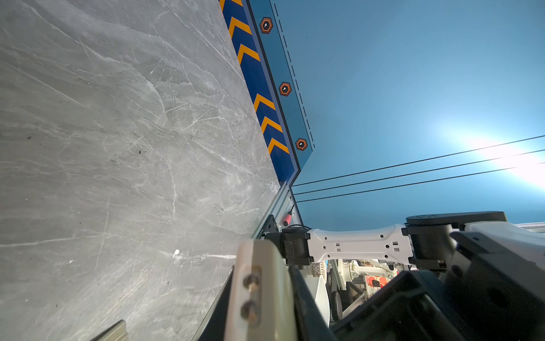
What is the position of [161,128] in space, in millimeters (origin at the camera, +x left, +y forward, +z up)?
(177, 327, 62)

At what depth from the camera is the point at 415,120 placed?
58.4cm

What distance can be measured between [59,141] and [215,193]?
24.8cm

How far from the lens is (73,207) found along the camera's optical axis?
21.0 cm

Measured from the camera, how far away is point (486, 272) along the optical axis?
0.091 meters

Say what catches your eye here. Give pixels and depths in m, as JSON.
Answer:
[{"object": "blue wall", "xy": [413, 88], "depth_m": 0.560}]

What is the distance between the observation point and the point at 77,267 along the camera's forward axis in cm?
20.4

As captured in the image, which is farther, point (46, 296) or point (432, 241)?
point (432, 241)

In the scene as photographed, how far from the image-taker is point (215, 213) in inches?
15.81

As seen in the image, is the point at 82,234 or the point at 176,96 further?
the point at 176,96

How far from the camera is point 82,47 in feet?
0.808

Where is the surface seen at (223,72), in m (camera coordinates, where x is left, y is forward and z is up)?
(0.117, 0.535, 0.246)

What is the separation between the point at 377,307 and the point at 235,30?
78.5 centimetres

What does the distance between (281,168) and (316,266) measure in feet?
1.359

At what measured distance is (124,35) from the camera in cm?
30.0

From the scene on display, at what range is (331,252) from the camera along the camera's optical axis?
41.8 centimetres

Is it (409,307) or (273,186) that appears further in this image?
(273,186)

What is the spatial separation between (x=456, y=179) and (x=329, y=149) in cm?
39.0
